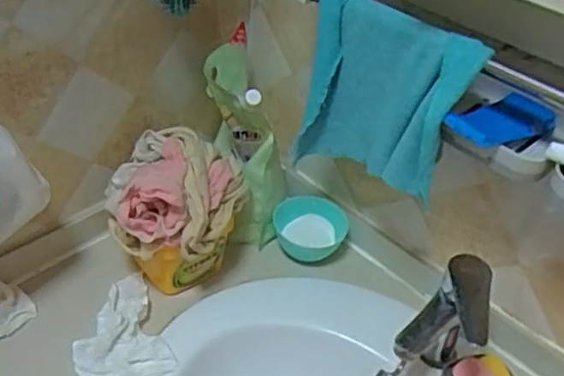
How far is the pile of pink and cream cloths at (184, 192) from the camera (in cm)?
78.8
